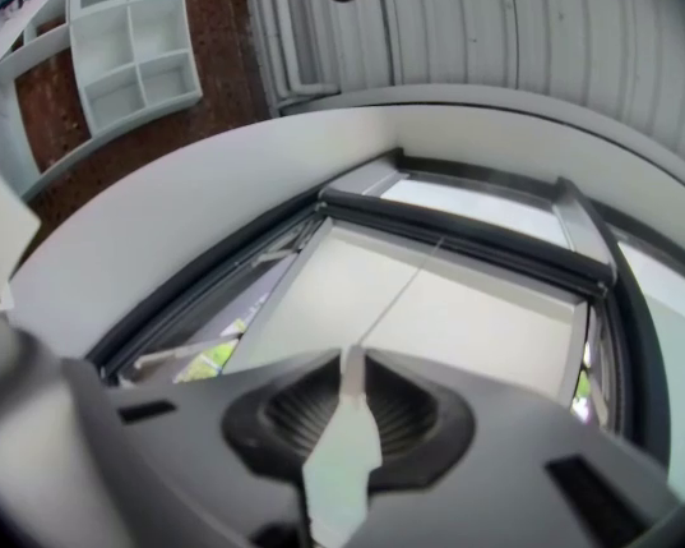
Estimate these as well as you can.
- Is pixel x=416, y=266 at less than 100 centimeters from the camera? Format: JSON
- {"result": true}
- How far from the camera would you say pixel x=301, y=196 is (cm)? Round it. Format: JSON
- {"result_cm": 59}
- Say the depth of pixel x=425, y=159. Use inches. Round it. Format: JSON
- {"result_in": 37}
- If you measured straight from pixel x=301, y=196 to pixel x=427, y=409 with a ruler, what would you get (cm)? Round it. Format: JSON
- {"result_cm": 63}
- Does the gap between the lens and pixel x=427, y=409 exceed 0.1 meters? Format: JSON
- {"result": false}
